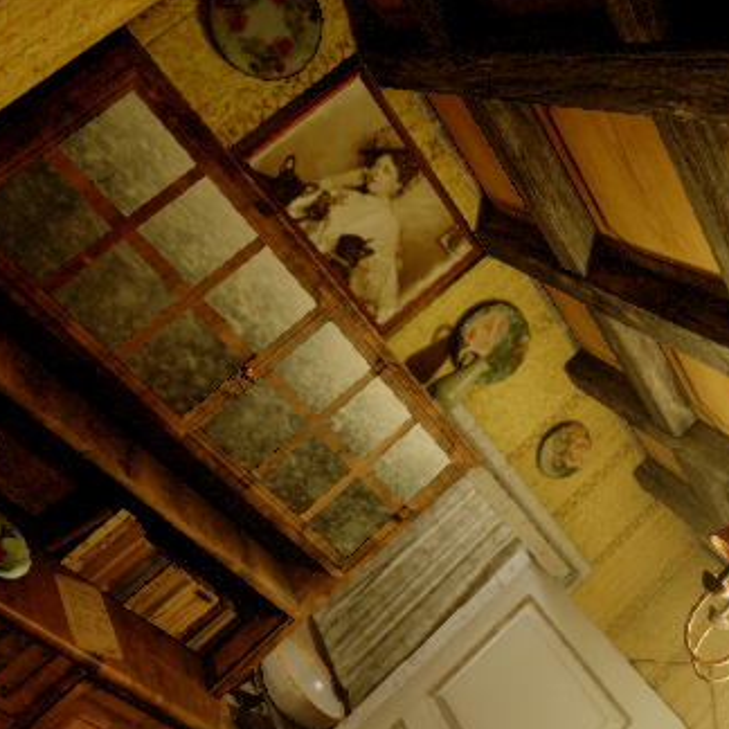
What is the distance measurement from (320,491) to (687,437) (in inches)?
53.9

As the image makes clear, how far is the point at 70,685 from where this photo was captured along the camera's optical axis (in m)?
2.38

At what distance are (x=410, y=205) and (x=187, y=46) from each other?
94 cm

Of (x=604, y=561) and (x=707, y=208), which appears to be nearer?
(x=707, y=208)

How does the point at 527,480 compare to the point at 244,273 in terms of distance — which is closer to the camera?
the point at 244,273

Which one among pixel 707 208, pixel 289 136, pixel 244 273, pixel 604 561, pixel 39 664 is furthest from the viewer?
pixel 604 561

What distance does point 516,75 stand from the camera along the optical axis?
1.60 metres

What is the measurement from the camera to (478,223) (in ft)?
9.50

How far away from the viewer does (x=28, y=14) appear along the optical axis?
5.64 ft

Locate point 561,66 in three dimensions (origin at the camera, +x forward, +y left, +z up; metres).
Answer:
(1.40, -0.41, 0.62)

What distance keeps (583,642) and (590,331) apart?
4.72ft

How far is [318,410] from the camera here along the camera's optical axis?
2.46 m

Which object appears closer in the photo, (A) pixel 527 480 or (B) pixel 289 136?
(B) pixel 289 136

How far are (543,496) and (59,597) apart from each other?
84.1 inches

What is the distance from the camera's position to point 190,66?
2.37 meters

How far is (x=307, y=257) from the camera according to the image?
7.32ft

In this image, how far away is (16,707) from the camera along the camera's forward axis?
235 centimetres

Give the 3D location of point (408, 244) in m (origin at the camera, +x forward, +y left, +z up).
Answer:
(2.82, -0.19, 0.49)

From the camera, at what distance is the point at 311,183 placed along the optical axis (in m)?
2.62

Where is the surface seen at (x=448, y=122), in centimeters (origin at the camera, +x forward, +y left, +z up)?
(261, -32, 91)

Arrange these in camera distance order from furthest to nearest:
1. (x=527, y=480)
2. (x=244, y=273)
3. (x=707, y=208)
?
1. (x=527, y=480)
2. (x=244, y=273)
3. (x=707, y=208)

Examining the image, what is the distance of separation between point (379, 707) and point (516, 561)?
98 cm

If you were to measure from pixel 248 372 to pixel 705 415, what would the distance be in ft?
5.36
